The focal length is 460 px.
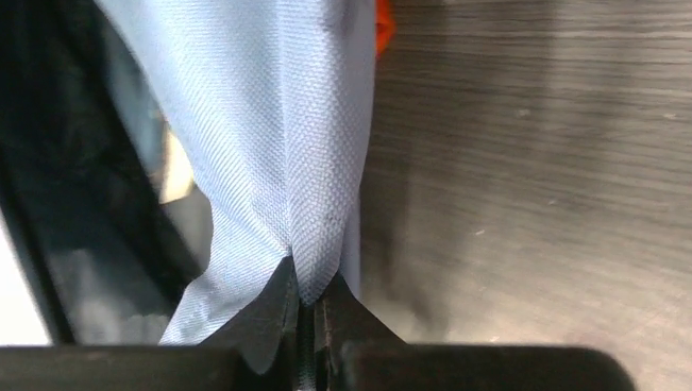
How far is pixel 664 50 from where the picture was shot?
14.7cm

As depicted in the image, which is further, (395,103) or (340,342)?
(395,103)

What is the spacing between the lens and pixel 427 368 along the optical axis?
1.29 inches

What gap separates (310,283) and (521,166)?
0.110 meters

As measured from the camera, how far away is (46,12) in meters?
0.293

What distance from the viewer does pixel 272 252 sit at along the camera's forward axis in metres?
0.149

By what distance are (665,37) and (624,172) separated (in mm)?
43

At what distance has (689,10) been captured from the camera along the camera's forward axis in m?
0.142

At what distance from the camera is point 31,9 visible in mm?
290

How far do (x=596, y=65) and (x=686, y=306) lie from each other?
0.280ft

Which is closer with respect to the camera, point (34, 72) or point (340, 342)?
point (340, 342)

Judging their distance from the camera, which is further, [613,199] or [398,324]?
[398,324]

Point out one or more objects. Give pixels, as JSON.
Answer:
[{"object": "blue fabric", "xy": [285, 111]}]

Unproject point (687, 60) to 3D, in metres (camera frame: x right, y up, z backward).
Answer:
(0.102, 0.040, -0.145)

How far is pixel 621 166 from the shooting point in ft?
0.529

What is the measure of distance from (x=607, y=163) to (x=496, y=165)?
0.128 feet

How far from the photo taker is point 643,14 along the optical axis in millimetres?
149

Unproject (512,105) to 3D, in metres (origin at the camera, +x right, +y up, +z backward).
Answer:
(0.063, 0.034, -0.180)
